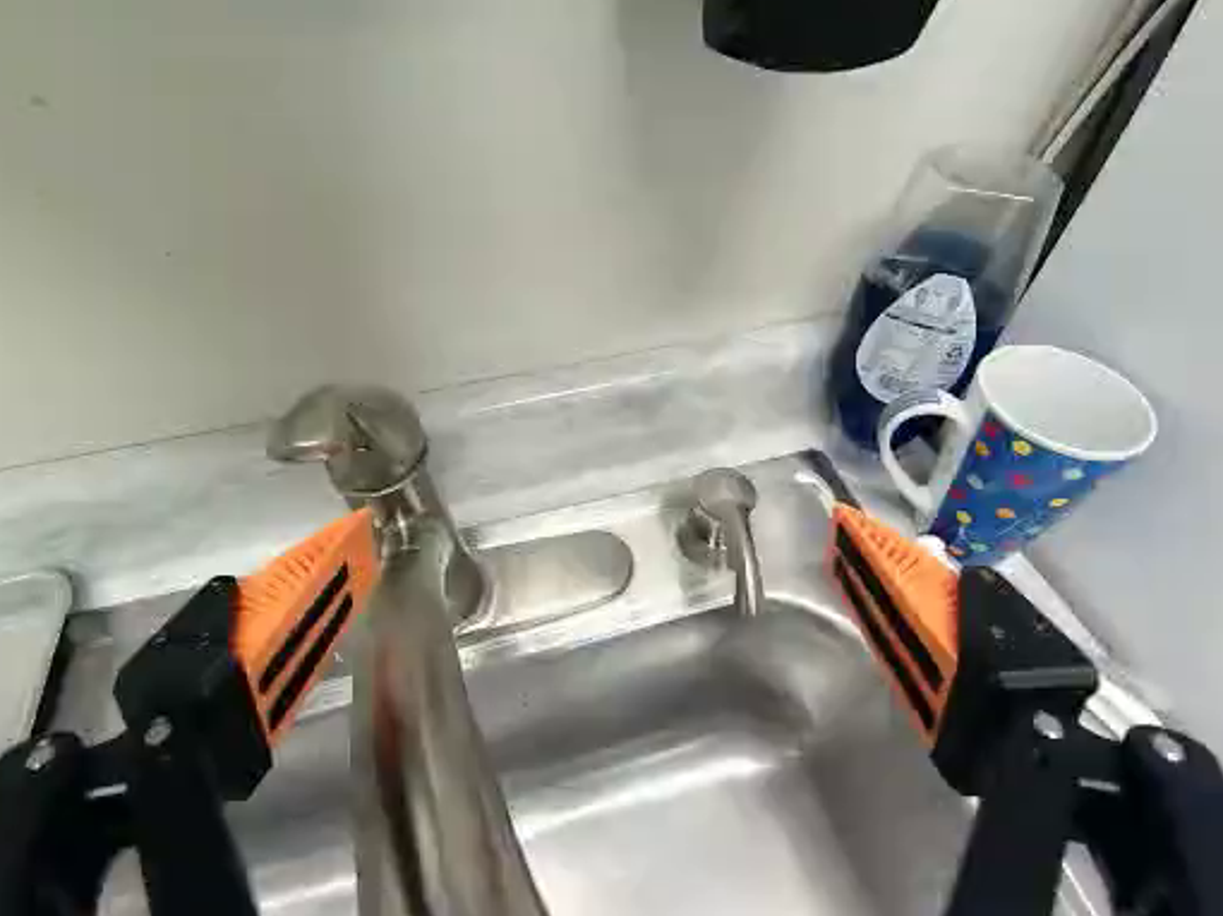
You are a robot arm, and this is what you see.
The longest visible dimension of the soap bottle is 0.213 m.
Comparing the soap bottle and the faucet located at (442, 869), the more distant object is the soap bottle.
